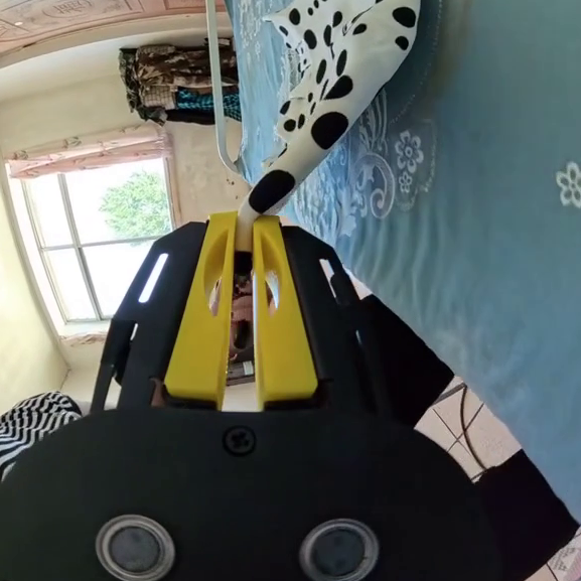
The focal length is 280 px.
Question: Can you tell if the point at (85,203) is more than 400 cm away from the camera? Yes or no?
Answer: No.

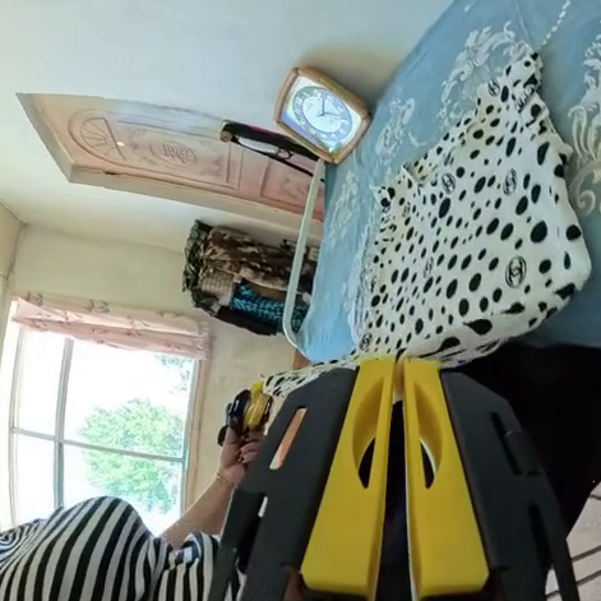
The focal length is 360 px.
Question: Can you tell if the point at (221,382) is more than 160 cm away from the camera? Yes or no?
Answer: Yes.

